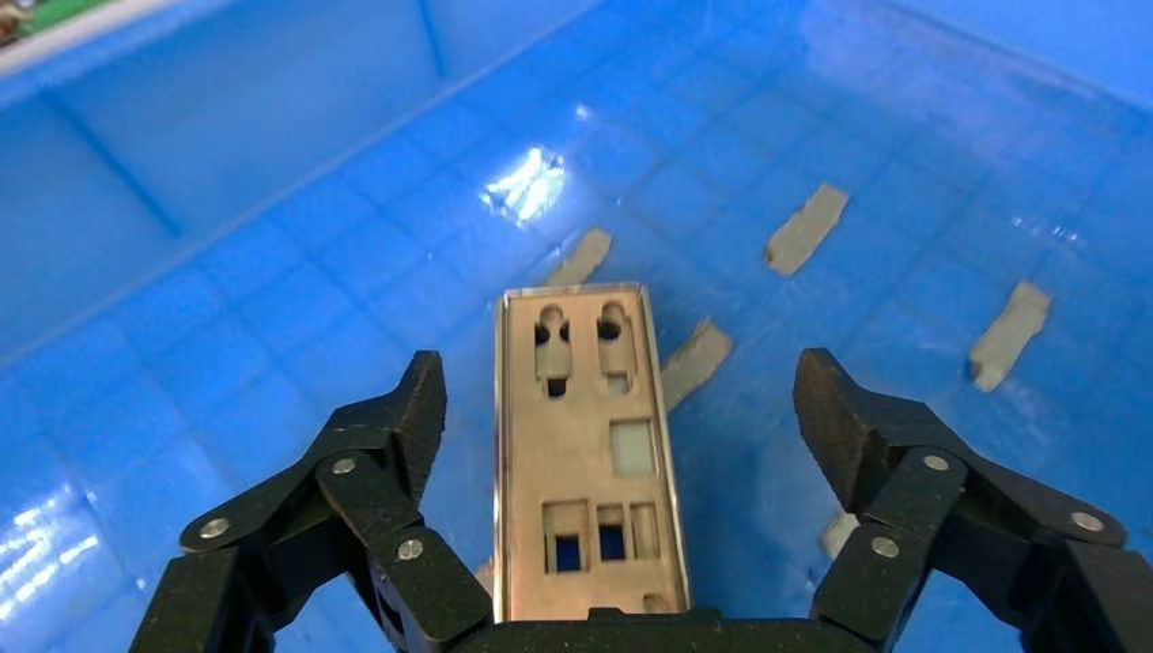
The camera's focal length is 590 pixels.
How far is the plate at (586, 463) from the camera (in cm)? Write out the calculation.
Physical size: about 4.8 cm
Edge pixels: (497, 456), (670, 445)
Size in the image = sqrt((670 - 497)^2 + (456 - 445)^2) = 173 px
Distance from the camera = focal length * physical size / size in the image = 590 * 4.8 / 173 = 16.4 cm
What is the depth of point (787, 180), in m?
0.24
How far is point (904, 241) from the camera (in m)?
0.22
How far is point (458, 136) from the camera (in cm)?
26.1
